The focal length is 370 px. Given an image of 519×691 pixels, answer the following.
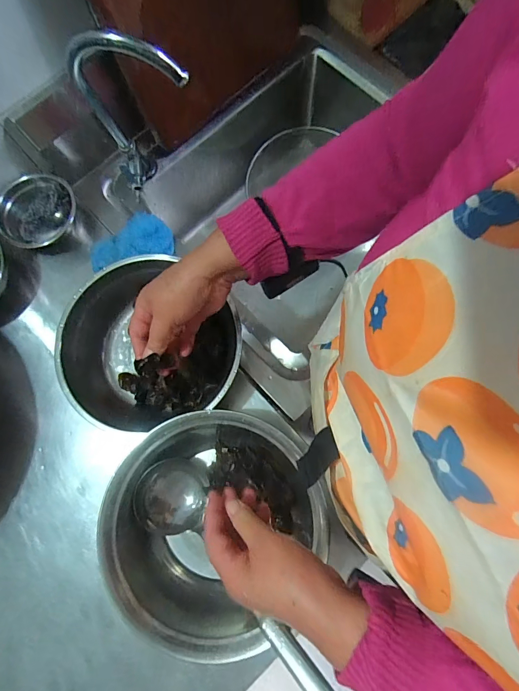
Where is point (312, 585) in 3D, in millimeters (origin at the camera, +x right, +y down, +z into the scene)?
(41, 185, 282)

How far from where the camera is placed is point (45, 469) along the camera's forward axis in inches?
21.26

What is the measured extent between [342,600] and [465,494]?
0.152 meters

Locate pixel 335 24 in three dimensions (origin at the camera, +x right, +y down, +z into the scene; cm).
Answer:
(14.7, -61.9, 70.7)

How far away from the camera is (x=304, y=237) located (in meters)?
0.353

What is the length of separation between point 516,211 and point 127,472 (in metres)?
0.460

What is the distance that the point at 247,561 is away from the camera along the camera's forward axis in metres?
0.304

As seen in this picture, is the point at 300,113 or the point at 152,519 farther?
the point at 300,113

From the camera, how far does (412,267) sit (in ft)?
0.679

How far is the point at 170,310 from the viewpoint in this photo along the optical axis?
378 millimetres

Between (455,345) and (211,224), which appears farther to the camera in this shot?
(211,224)

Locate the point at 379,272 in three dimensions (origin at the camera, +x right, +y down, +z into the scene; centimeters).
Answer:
(7.5, -4.6, 22.9)

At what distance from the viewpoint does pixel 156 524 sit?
1.574ft

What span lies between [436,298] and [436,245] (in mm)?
28

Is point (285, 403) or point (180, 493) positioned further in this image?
point (285, 403)

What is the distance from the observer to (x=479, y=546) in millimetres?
184

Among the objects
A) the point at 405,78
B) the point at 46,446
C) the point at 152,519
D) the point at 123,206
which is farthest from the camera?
the point at 405,78

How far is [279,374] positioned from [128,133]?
1.577ft

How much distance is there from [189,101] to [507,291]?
64.3 centimetres

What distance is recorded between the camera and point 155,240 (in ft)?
1.942

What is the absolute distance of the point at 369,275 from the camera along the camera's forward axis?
0.781 feet

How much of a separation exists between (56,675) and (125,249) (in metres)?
0.590

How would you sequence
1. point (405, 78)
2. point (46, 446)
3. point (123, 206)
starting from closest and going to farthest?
point (46, 446) < point (123, 206) < point (405, 78)
